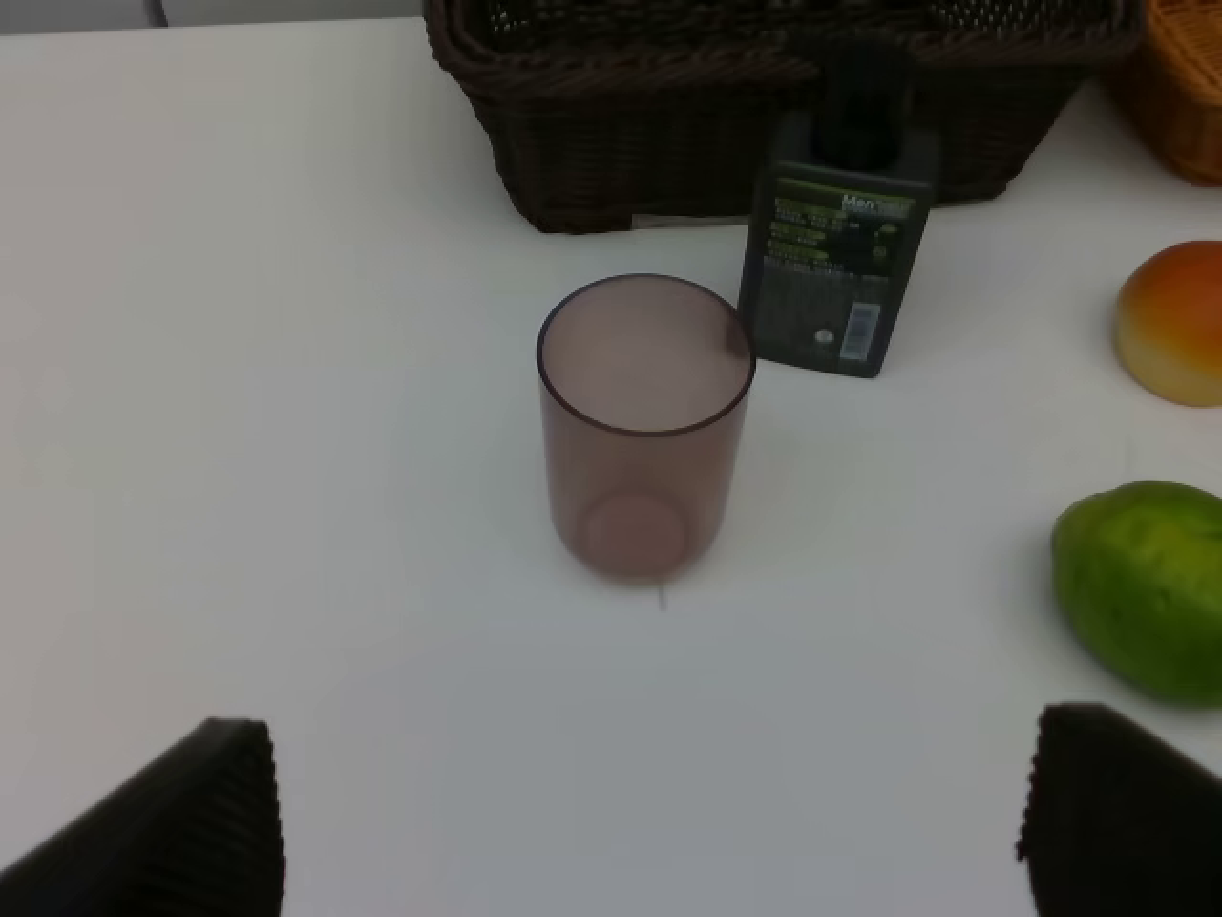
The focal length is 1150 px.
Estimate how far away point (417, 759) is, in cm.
37.6
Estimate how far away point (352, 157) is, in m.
0.556
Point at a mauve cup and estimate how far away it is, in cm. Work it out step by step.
Position in the image: (646, 358)
Endpoints: (646, 276), (646, 579)
Size in pixels = 579 − 276 = 303 px
Physical size ≈ 10.7 cm
Depth = focal length × physical size ÷ size in pixels = 1150 × 10.7 ÷ 303 = 40.6 cm
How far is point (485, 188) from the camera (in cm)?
54.8
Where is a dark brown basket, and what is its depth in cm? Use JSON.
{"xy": [621, 109], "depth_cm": 46.5}
